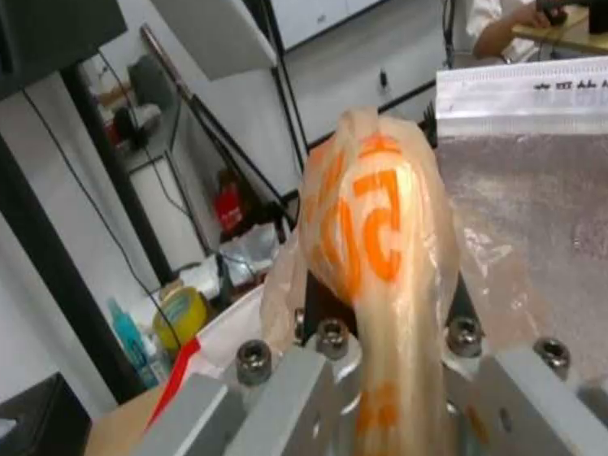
**Question:** Compare the depth of the point at column 10, row 241 and the bun at column 374, row 227; which is closer to the camera? Reply in plain English.
**Answer:** The closer one is the bun at column 374, row 227.

**Question:** What's the as-the-crow-flies distance from the bun at column 374, row 227 to the point at column 136, row 105? Reply in plain English.
**Answer:** 2.24 meters

**Question:** Which one is farther, camera-wise: the point at column 249, row 119 or the point at column 136, row 105? Reply in plain English.
**Answer:** Farther: the point at column 249, row 119

**Question:** The point at column 135, row 29 and the point at column 443, row 49: which of them is farther from the lens? Reply in plain English.
**Answer:** The point at column 443, row 49 is the farther one.

**Question:** checking depth order, the point at column 80, row 352 or the point at column 125, row 140 nearer the camera? Reply in plain English.
**Answer:** The point at column 80, row 352 is nearer.

**Question:** How far does the point at column 135, row 29 sit from the point at column 443, row 49? Reply in plain English.
**Answer:** I'd say 2.09 meters.

